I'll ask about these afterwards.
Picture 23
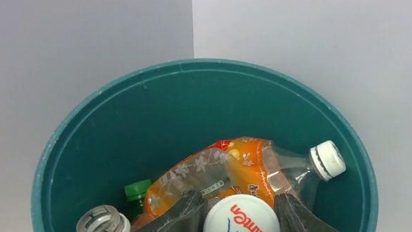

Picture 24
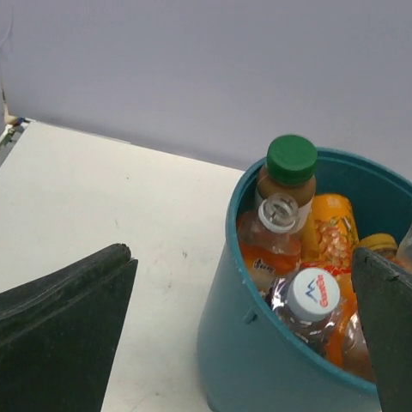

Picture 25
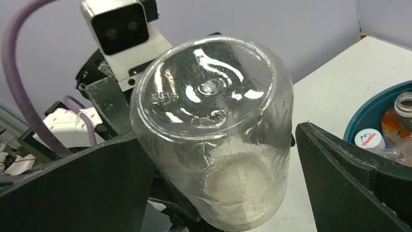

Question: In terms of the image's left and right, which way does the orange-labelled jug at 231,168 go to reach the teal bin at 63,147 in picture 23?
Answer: left

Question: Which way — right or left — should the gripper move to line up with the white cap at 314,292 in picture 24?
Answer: right

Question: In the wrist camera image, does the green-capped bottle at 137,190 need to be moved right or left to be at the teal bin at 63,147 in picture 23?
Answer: left

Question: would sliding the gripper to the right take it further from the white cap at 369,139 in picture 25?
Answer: no

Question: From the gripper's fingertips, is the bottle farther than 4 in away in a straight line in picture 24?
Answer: yes

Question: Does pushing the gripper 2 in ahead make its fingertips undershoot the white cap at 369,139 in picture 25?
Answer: yes

